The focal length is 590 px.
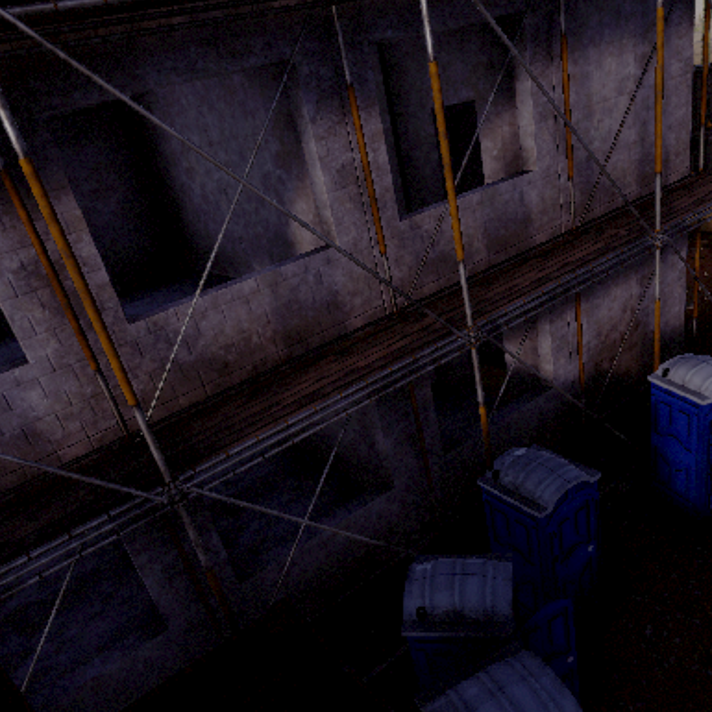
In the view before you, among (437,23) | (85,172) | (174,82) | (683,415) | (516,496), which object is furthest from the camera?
(85,172)

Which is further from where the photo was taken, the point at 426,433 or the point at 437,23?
the point at 426,433

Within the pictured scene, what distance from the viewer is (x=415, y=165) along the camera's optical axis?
1292 centimetres

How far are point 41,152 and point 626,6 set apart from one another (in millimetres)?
9516

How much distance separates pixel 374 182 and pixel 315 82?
4.66 ft

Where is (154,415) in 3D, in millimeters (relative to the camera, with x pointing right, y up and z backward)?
(-2431, -745, -7069)

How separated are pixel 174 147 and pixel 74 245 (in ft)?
22.9

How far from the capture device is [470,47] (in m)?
10.7

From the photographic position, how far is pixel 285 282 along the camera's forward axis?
7759 millimetres

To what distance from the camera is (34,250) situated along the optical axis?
6.09 meters

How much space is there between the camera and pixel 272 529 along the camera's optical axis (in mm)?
10902

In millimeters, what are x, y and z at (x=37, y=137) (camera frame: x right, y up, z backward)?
(-3087, 2074, -5964)

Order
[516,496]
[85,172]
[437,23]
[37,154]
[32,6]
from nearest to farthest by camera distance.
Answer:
1. [32,6]
2. [37,154]
3. [516,496]
4. [437,23]
5. [85,172]

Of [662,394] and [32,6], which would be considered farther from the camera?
[662,394]

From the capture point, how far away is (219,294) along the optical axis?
7.28 metres

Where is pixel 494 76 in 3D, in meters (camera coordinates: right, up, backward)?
(2.33, 4.63, -10.51)

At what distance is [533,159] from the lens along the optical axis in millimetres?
9983

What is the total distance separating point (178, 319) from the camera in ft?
23.1

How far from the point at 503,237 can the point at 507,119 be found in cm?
225

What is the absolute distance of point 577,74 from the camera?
1011 centimetres

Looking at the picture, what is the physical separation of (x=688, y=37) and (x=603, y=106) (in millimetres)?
2661

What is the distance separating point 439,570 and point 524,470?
81.6 inches

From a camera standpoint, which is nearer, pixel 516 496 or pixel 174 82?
pixel 174 82
